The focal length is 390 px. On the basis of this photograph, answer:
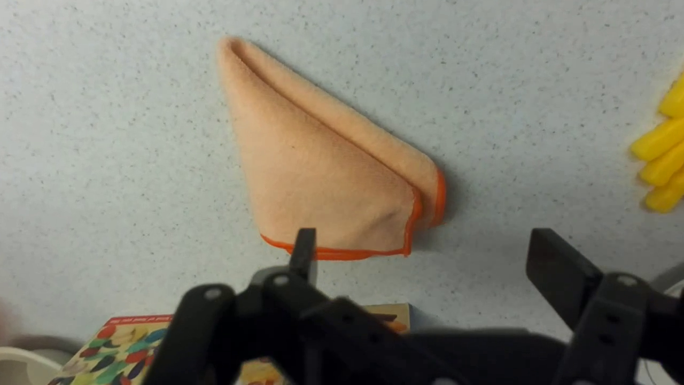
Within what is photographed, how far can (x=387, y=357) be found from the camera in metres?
0.08

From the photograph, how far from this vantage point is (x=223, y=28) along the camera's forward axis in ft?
0.86

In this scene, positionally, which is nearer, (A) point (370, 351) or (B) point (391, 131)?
(A) point (370, 351)

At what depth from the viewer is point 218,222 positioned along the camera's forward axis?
1.035 feet

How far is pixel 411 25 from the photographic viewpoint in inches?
9.68

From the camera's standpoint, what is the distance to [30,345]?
39.6cm

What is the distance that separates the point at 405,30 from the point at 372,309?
0.692ft

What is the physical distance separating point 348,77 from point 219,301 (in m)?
0.19

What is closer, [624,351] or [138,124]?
[624,351]

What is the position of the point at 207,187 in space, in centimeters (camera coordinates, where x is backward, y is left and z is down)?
(-30.6, 10.6, -0.5)

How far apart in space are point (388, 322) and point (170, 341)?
0.23m

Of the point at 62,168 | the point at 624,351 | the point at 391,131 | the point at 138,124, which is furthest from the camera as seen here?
the point at 62,168

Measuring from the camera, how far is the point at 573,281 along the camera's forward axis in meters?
0.13

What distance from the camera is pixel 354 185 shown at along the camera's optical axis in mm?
247

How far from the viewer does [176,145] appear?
29.6cm

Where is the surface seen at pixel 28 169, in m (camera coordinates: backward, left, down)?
(-0.321, 0.258, -0.020)

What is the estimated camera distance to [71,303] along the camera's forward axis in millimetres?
369

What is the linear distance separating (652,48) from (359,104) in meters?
0.18

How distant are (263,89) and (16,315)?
356 millimetres

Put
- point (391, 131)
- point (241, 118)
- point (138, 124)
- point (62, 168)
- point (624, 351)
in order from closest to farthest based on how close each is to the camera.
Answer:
point (624, 351)
point (241, 118)
point (391, 131)
point (138, 124)
point (62, 168)

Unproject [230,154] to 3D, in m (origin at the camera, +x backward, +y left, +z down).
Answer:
(-0.293, 0.085, -0.030)

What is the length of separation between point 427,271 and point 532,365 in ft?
0.73

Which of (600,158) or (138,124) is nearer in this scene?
(600,158)
